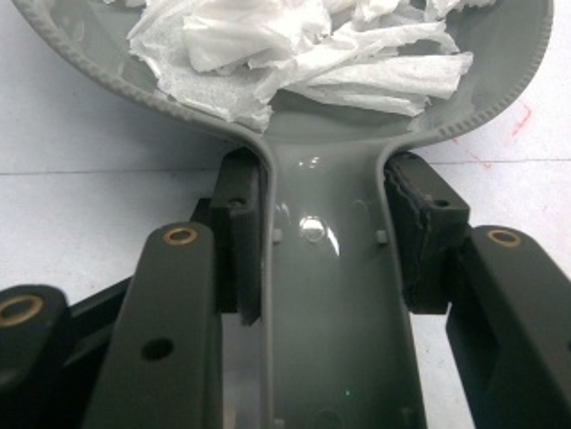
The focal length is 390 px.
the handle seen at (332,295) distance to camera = 3.3 inches
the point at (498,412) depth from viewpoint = 2.4 inches
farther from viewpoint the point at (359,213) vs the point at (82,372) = The point at (359,213)
